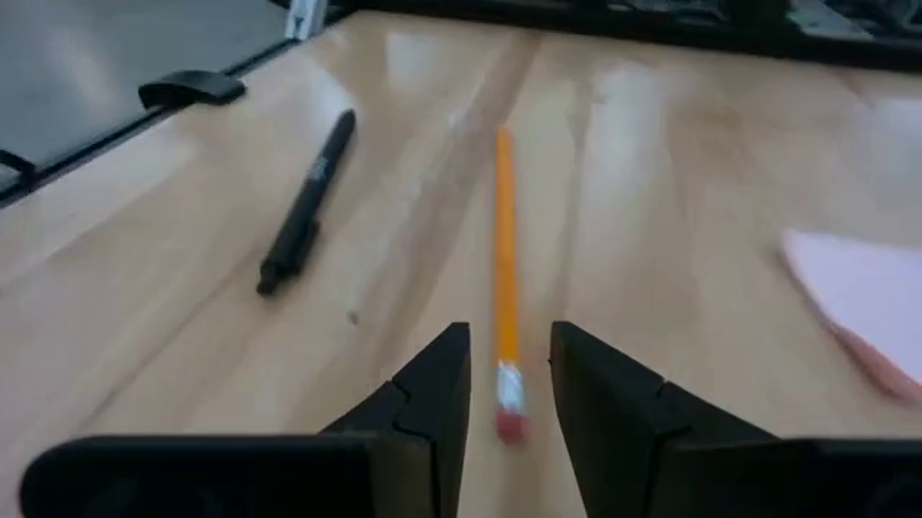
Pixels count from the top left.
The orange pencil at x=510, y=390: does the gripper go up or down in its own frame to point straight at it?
down

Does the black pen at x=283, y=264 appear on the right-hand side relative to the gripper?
nope

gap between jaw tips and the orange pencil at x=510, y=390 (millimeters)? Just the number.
28

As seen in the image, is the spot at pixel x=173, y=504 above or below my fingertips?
below

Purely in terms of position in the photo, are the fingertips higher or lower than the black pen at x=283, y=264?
lower

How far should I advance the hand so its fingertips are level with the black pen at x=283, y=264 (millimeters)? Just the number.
56

